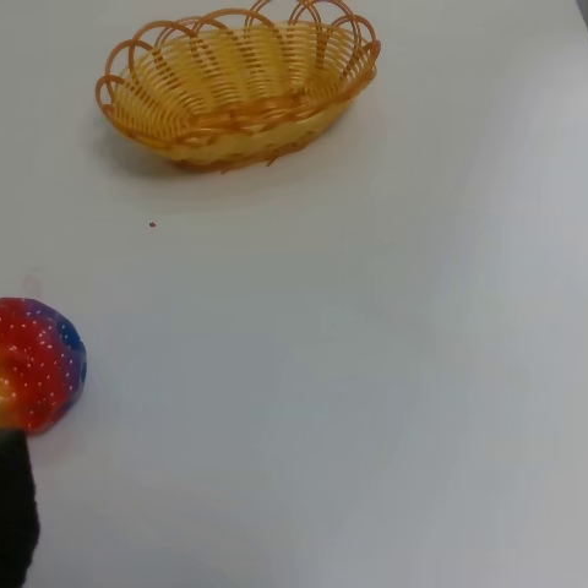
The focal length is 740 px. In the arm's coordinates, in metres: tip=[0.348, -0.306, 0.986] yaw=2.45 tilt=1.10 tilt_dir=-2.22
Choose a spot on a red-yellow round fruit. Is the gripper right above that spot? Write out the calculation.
Red-yellow round fruit: at (14, 363)
Where the gripper would land: below the image
Error right in the image: about -0.150 m
Error up in the image: about 0.142 m
Image right, in the arm's axes = (cos(yaw), sin(yaw)) = (cos(2.45), sin(2.45)) = (-0.770, 0.638)
Image up, in the arm's axes = (-sin(yaw), cos(yaw)) = (-0.638, -0.770)
Move = error right * image right + error up * image up = -0.150 * (-0.770, 0.638) + 0.142 * (-0.638, -0.770) = (0.025, -0.205) m
Target = tip + move = (0.348, -0.306) + (0.025, -0.205) = (0.373, -0.511) m
Distance to move = sqrt(0.025^2 + (-0.205)^2) = 0.207 m
Lined up (within 0.02 m)? 0.207 >= 0.02, so no
